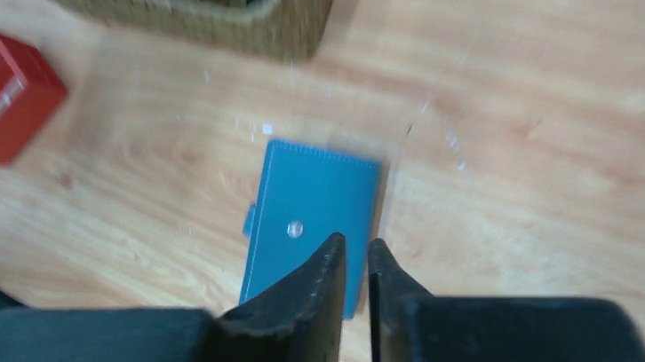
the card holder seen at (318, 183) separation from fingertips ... 89 millimeters
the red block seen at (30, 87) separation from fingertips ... 329 millimeters
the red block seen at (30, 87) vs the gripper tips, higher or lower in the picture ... higher
